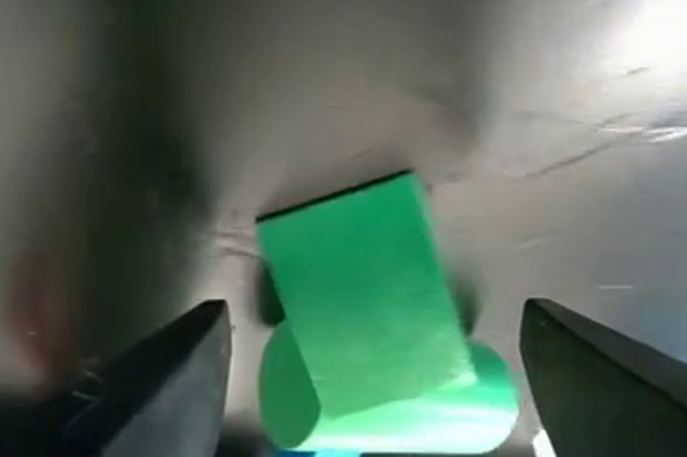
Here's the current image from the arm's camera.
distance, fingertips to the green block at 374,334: 4 millimeters
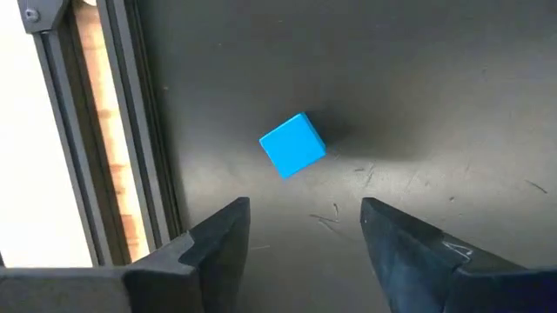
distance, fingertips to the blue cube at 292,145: 65 millimeters
